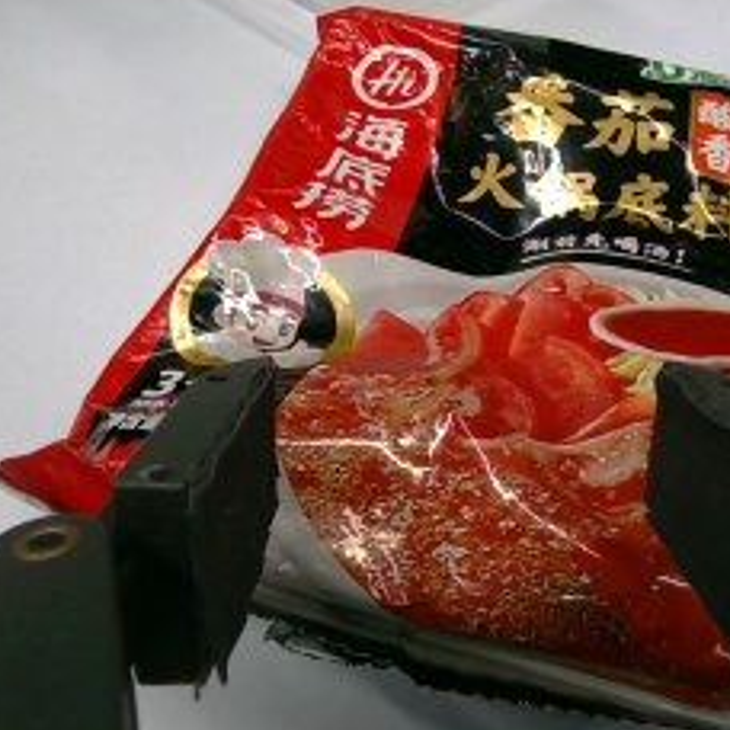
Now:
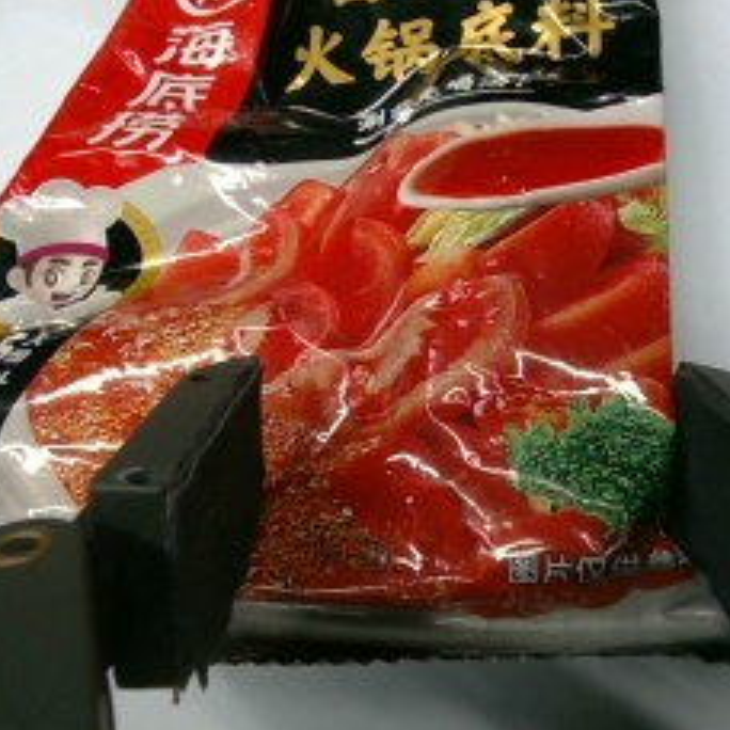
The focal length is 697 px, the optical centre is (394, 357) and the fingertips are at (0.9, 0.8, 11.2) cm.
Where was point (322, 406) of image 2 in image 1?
[547, 476]
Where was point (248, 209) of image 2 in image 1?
[432, 302]
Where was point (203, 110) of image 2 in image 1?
[380, 196]
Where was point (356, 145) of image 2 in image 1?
[523, 263]
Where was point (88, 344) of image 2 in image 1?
[317, 391]
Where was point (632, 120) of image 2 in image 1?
out of view
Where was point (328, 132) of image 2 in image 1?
[498, 247]
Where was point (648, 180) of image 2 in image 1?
out of view
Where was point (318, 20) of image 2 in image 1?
[496, 149]
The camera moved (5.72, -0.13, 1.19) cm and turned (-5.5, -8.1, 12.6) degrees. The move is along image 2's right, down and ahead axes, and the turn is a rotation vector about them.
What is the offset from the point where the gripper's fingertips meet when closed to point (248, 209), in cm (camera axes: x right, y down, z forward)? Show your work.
Same point in image 1: (432, 302)
Lens distortion: small
With the camera's turn undone = (432, 302) rotated by (5.5, 8.1, -12.6) degrees = (512, 215)
Parallax in x = 512 - 248 = 264 px
Pixels from centre = 512 - 394 = 118 px
Depth = (focal length * move right - pixels from centre * move ahead) / parallax = (697 * 5.72 - 118 * 1.19) / 264 = (3986.84 - 140.42) / 264 = 3846.42 / 264 = 14.6 cm
Right of the camera = (x - centre x) * depth / focal length = (248 - 394) * 14.6 / 697 = -3.1 cm
Down from the camera = (y - centre y) * depth / focal length = (209 - 357) * 14.6 / 697 = -3.1 cm
Offset = (right, down, depth) - fingertips = (-3.1, -3.1, 14.6) - (0.9, 0.8, 11.2) = (-4.0, -3.9, 3.4) cm
Is that point where the fingertips would close? no
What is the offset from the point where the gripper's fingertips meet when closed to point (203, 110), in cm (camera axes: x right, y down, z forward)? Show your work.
Same point in image 1: (380, 196)
Lens distortion: small
With the camera's turn undone = (380, 196) rotated by (5.5, 8.1, -12.6) degrees = (436, 120)
Parallax in x = 436 - 203 = 233 px
Pixels from centre = 436 - 394 = 42 px
Depth = (focal length * move right - pixels from centre * move ahead) / parallax = (697 * 5.72 - 42 * 1.19) / 233 = (3986.84 - 49.98) / 233 = 3936.86 / 233 = 16.9 cm
Right of the camera = (x - centre x) * depth / focal length = (203 - 394) * 16.9 / 697 = -4.6 cm
Down from the camera = (y - centre y) * depth / focal length = (110 - 357) * 16.9 / 697 = -6.0 cm
Offset = (right, down, depth) - fingertips = (-4.6, -6.0, 16.9) - (0.9, 0.8, 11.2) = (-5.5, -6.8, 5.7) cm
Is that point where the fingertips would close? no
